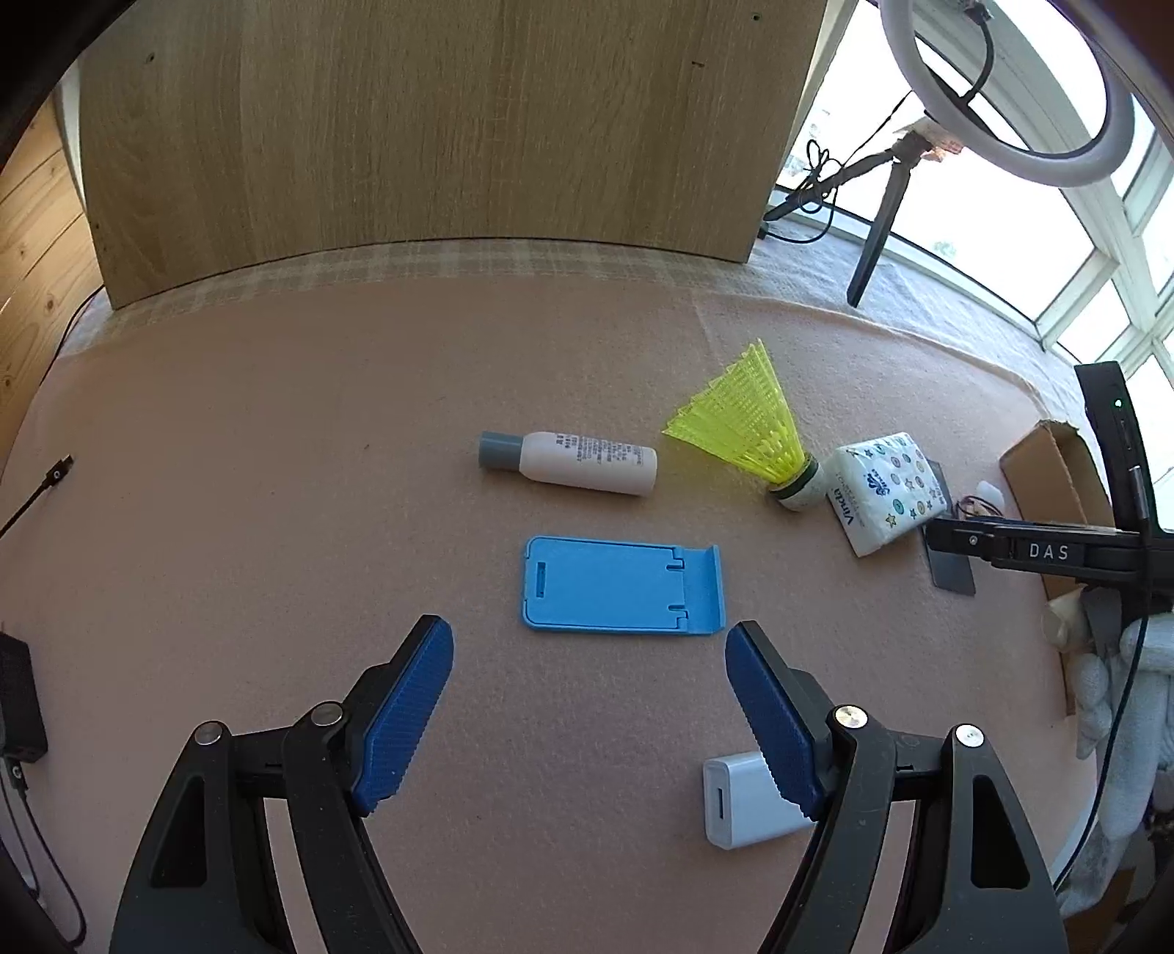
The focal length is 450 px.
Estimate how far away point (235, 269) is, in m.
0.223
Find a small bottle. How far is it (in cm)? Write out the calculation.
Location: (552, 459)
Edges: (479, 446), (655, 472)
Size in pixels = sqrt((655 - 479)**2 + (472 - 446)**2) = 178 px
True size ~ 7.1 cm
Depth = focal length * true size / size in pixels = 450 * 7.1 / 178 = 17.9 cm
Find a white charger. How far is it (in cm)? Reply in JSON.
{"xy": [748, 809], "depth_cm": 12.0}
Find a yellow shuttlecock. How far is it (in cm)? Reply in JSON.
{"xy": [739, 419], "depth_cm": 17.7}
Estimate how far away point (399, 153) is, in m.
0.203
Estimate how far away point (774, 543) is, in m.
0.196
